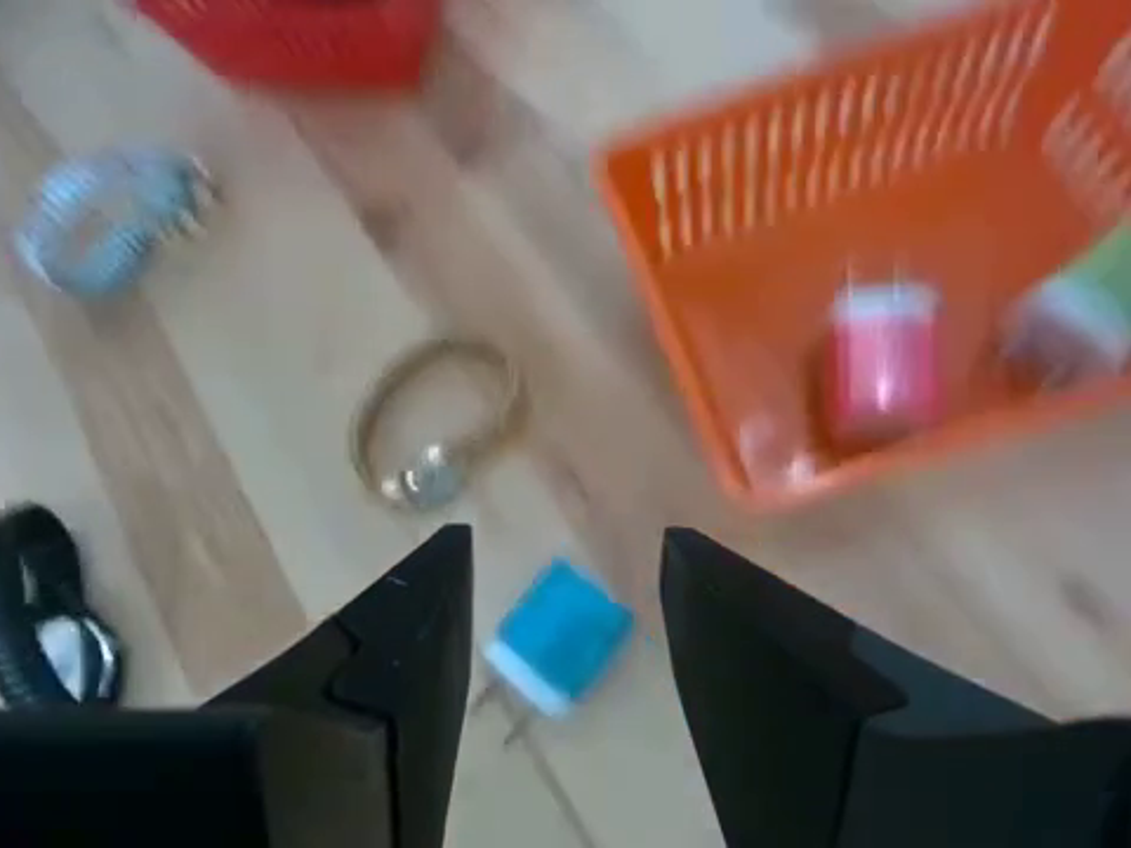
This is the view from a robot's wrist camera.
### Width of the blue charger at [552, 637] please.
3.0 cm.

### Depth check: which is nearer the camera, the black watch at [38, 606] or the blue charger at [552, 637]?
The blue charger.

